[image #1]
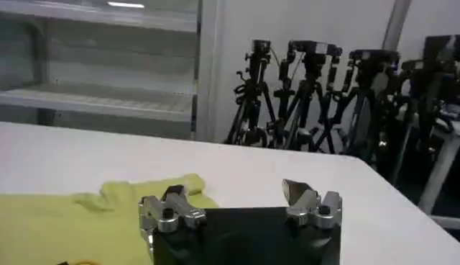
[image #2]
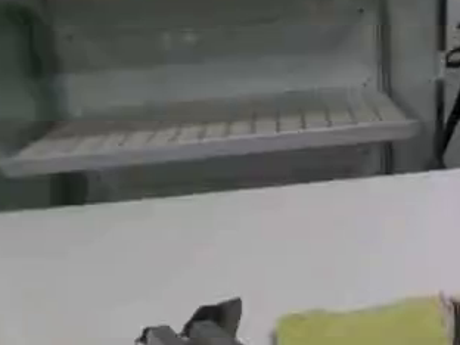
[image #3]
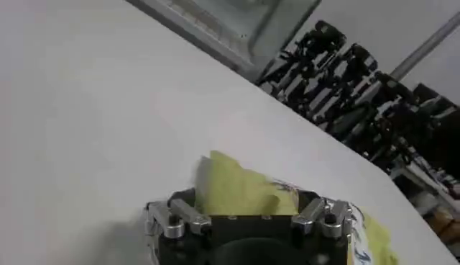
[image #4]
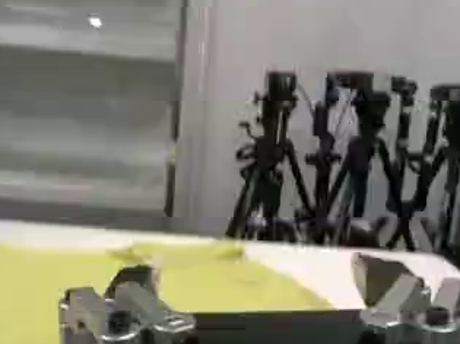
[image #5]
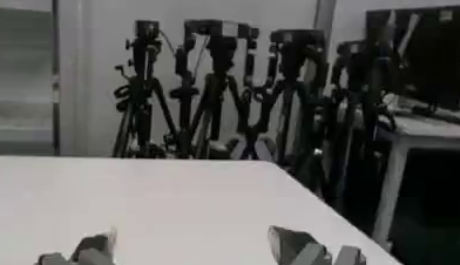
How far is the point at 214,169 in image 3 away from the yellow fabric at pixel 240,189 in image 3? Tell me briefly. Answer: They're about 0.04 meters apart.
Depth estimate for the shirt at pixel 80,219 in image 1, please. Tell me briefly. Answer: It's 0.29 meters away.
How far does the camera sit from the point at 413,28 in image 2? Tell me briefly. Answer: The point at 413,28 in image 2 sits about 0.99 meters away.
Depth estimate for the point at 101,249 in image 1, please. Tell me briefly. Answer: It's roughly 0.25 meters from the lens.
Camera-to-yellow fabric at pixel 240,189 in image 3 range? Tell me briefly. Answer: The depth is 0.26 meters.
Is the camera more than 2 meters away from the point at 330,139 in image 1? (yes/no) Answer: No.
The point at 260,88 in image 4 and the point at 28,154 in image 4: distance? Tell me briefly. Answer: Estimated: 0.80 meters.
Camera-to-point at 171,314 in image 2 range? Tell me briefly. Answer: 0.40 meters, roughly.
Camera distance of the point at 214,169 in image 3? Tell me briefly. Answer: Its depth is about 0.26 meters.
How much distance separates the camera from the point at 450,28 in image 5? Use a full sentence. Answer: The camera is 1.45 meters from the point at 450,28 in image 5.
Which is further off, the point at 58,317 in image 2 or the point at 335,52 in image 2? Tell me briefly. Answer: Looks like the point at 335,52 in image 2.
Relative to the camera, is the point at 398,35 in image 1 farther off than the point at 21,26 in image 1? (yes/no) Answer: Yes.
